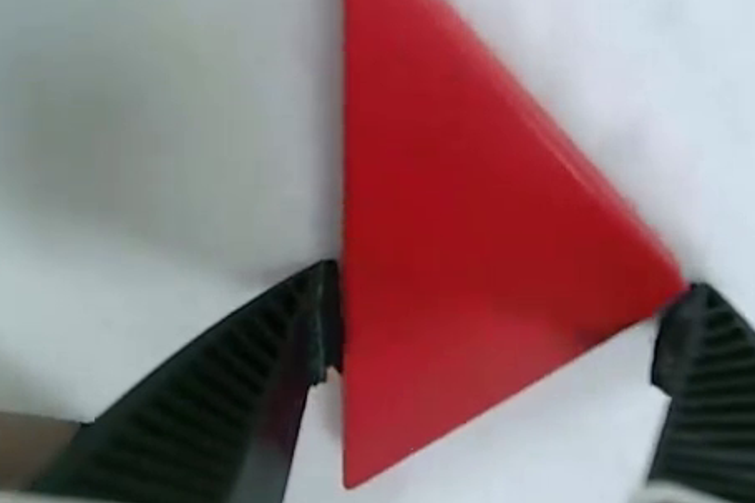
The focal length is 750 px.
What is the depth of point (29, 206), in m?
0.12
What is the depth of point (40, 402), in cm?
14.3
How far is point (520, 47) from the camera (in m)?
0.10
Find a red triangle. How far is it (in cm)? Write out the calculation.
Location: (498, 258)
Edges: (345, 200), (621, 200)
Size in pixels = 621 - 345 = 276 px
Physical size: about 4.0 cm
Distance from the camera = focal length * physical size / size in pixels = 750 * 4.0 / 276 = 10.9 cm
